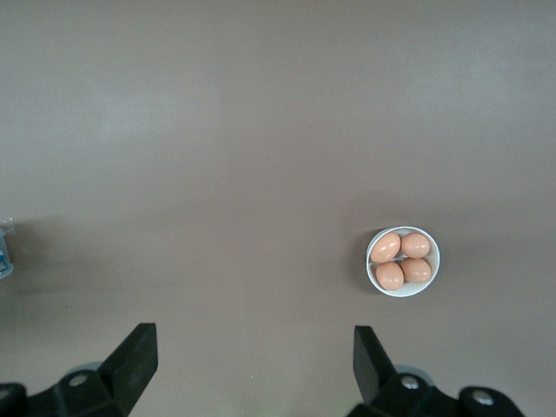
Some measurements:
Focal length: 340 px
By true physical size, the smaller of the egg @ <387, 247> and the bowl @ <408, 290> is the egg.
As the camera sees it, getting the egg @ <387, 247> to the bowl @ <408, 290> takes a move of 0.04 m right, 0.07 m down and 0.01 m forward.
